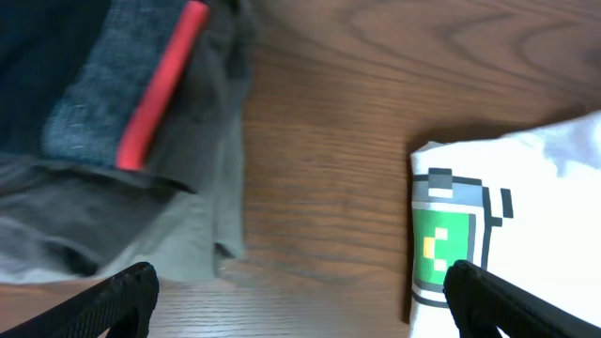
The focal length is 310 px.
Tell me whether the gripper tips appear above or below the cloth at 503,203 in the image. below
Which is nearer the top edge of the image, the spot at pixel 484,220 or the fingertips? the spot at pixel 484,220
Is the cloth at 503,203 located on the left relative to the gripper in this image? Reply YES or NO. NO
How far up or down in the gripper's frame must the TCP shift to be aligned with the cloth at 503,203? down 9 centimeters
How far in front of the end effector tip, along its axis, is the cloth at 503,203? 19 centimeters
